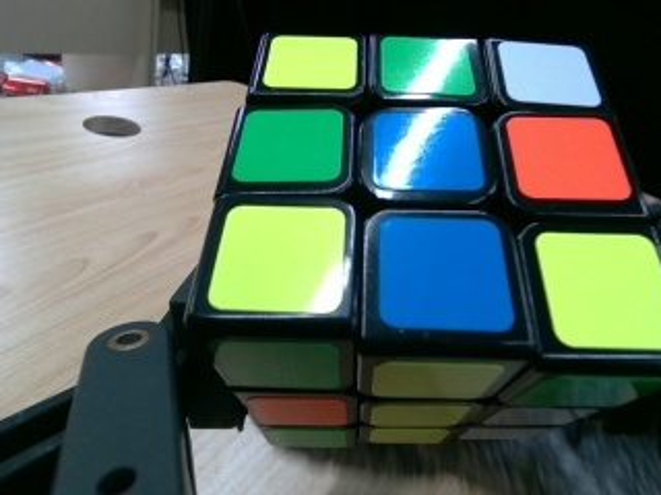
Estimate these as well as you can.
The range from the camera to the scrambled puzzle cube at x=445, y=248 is 2.7 inches.
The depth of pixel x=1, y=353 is 8.3 inches.
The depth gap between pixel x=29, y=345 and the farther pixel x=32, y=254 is 1.9 inches.
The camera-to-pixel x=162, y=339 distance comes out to 3.1 inches.
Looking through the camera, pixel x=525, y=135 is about 3.1 inches away.
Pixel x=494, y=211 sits 3.0 inches from the camera.
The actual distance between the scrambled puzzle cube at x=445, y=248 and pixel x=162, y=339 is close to 2.0 inches.
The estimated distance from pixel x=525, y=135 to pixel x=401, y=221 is 1.2 inches.
